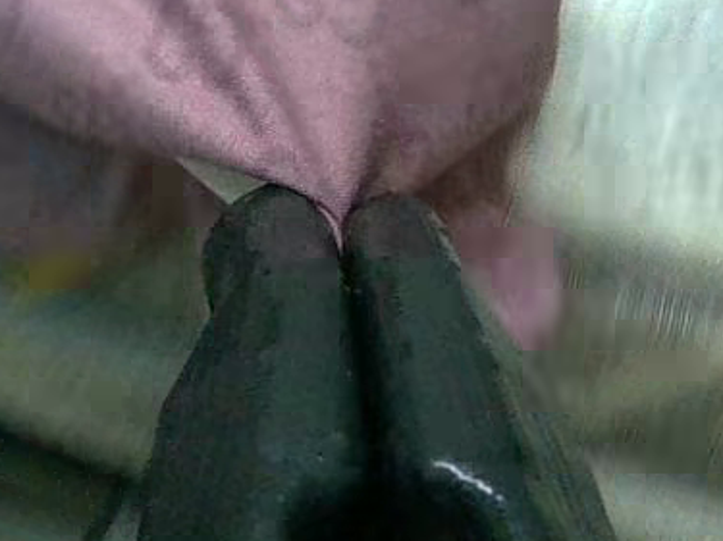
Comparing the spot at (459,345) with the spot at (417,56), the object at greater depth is the spot at (417,56).
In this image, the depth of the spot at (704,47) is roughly 22.3 centimeters.
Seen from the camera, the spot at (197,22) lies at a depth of 9.9 centimeters.
